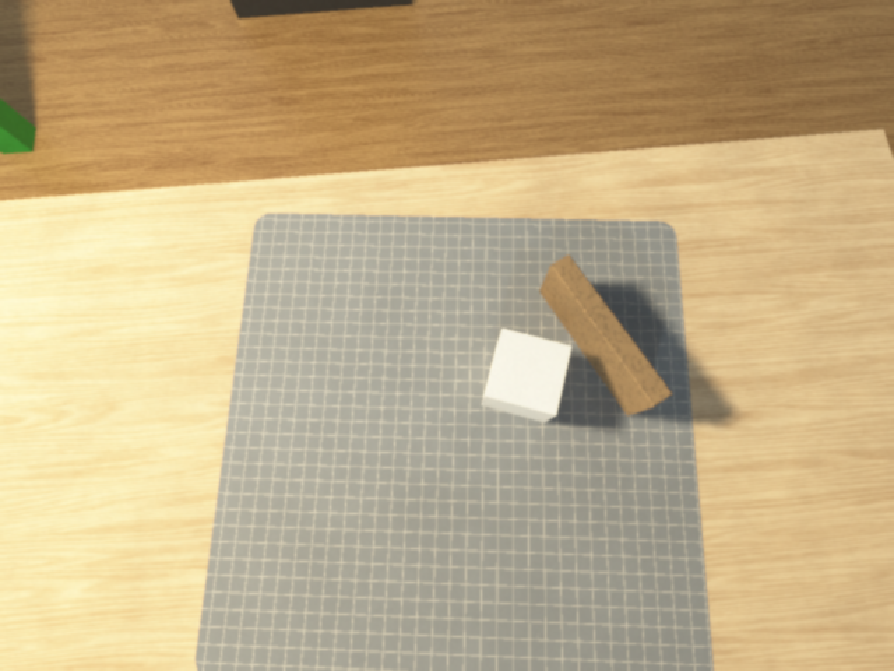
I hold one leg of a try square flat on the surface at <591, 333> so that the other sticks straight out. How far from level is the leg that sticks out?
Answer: 1°
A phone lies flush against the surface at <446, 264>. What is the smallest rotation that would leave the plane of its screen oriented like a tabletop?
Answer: 0°
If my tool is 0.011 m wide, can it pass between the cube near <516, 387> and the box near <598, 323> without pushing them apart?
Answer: yes
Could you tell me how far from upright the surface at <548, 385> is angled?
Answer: 90°
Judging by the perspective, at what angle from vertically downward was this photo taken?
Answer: 15°
